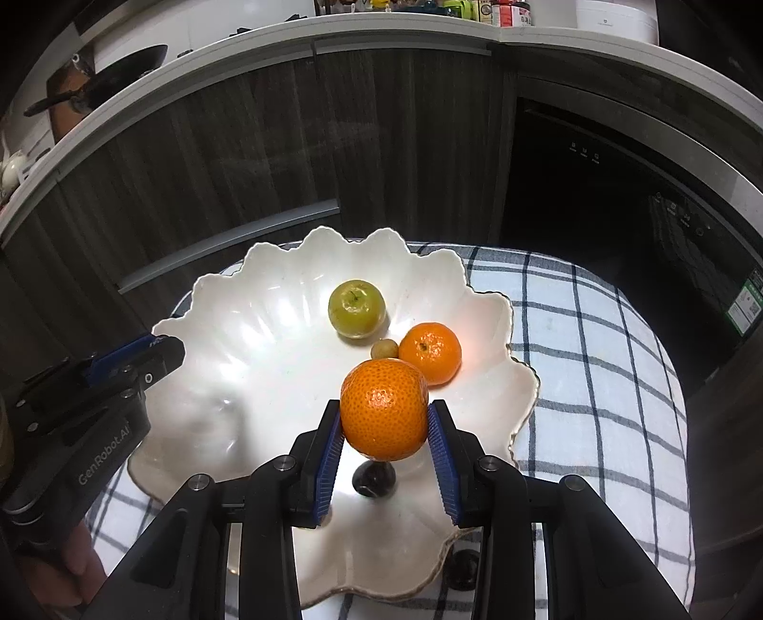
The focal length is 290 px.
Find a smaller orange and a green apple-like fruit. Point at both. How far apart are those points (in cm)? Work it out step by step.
Smaller orange: at (430, 352), depth ≈ 20.0 cm
Green apple-like fruit: at (356, 309), depth ≈ 22.6 cm
Offset across the image ≈ 6.2 cm
Depth offset = 22.6 − 20.0 = 2.6 cm
Total distance = √(offset across the image² + depth offset²) = √(6.2² + 2.6²) = 6.7 cm
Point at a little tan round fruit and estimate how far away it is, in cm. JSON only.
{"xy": [384, 349], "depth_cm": 22.3}
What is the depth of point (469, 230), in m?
0.730
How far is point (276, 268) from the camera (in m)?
0.260
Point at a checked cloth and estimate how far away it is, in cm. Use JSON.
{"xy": [596, 382], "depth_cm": 20.9}
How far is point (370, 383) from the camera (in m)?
0.110
